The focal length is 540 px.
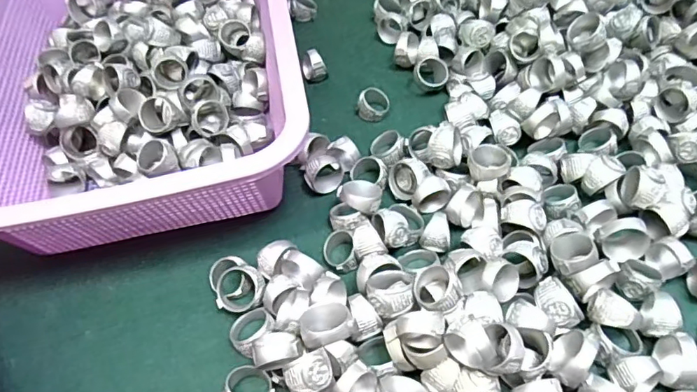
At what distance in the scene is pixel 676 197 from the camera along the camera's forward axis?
12.21 inches

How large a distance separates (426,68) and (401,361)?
24.7 centimetres

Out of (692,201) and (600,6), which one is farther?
(600,6)

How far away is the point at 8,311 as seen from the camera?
34.8cm

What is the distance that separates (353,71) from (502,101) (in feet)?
0.443

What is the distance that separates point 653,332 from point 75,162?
0.383m

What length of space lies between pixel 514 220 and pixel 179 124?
0.238 metres

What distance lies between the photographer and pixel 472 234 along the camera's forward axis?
1.041 ft

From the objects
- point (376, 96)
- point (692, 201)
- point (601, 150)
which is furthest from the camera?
point (376, 96)

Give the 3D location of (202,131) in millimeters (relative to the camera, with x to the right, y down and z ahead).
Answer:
(-102, -45, 386)

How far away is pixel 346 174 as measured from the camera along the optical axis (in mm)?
376

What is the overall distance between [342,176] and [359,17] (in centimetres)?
19.0

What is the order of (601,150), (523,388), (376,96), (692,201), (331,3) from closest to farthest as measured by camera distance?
(523,388)
(692,201)
(601,150)
(376,96)
(331,3)

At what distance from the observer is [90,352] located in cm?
32.3

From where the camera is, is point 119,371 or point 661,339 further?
point 119,371

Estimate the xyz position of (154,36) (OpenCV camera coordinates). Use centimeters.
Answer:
(-14.0, -11.5, 40.1)

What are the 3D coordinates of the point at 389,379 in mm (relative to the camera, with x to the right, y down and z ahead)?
(21, 95, 276)

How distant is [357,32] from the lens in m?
0.482

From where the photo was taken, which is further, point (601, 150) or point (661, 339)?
point (601, 150)

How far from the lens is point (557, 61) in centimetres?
36.3

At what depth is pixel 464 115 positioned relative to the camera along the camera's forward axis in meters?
0.369

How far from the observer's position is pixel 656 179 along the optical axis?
310mm

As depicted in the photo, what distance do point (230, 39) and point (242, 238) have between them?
173 millimetres
